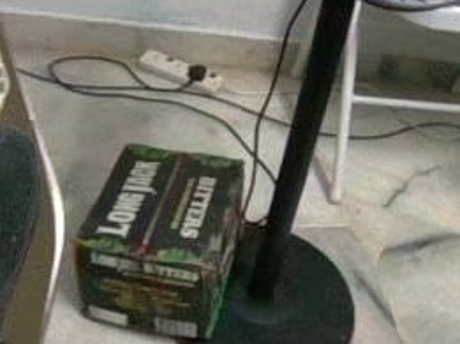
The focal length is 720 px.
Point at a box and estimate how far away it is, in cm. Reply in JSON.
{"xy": [155, 242], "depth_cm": 92.0}
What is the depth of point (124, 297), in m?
0.940
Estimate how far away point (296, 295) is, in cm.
104.9
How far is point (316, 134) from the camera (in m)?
0.890
